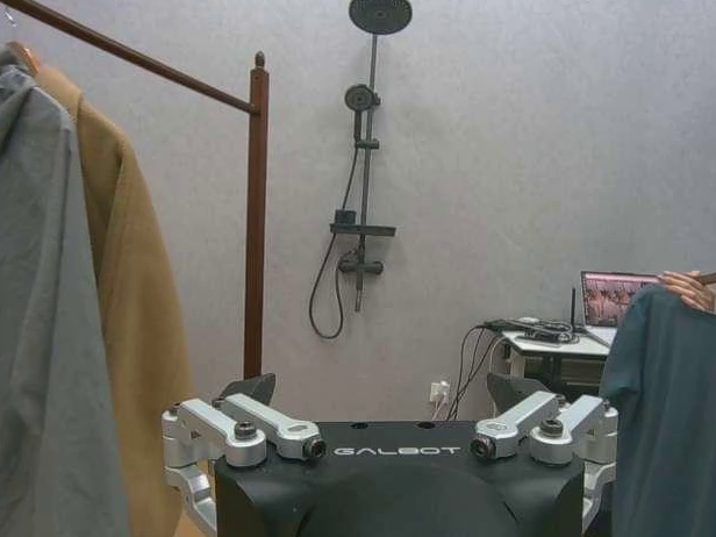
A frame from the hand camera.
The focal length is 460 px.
Prompt: i need the depth for the spot at <603, 43>
Response: approximately 1.90 meters

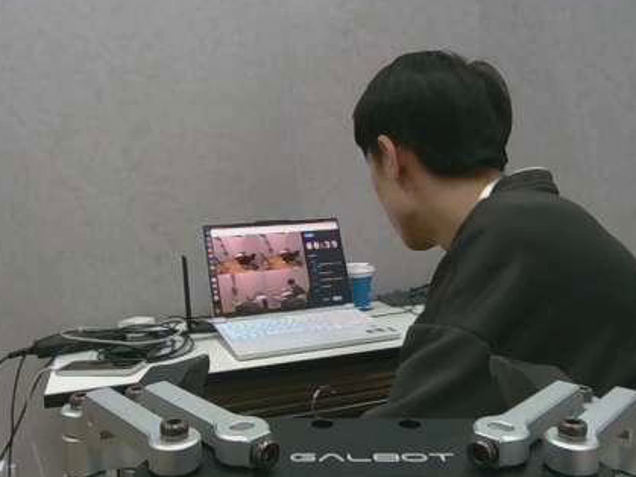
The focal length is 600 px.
Prompt: i need the depth for the spot at <354, 20>
Response: approximately 1.66 meters

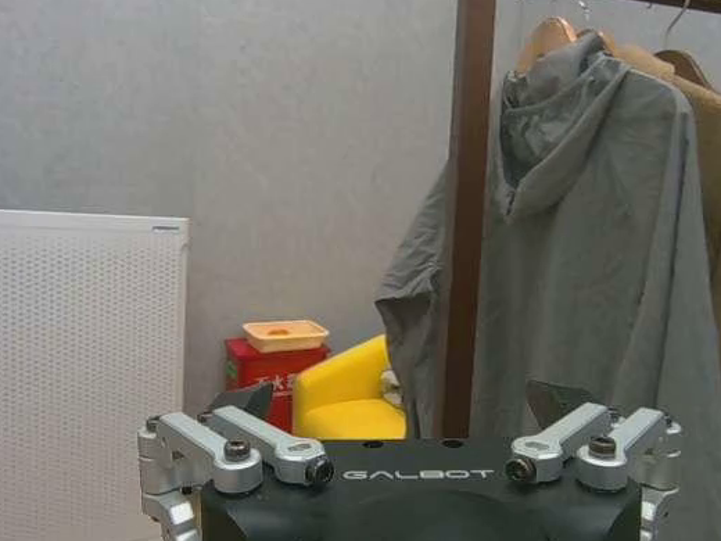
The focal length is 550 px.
Prompt: i need the depth for the spot at <312, 215>
Response: approximately 2.17 meters

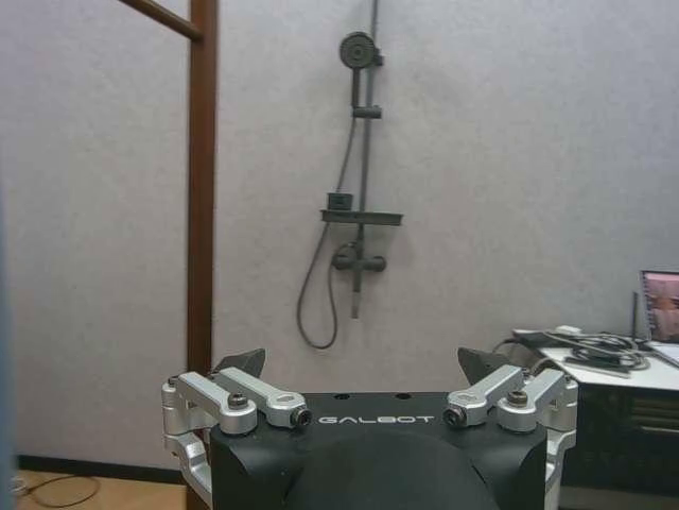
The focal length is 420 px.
Prompt: i need the depth for the spot at <603, 74>
Response: approximately 1.40 meters

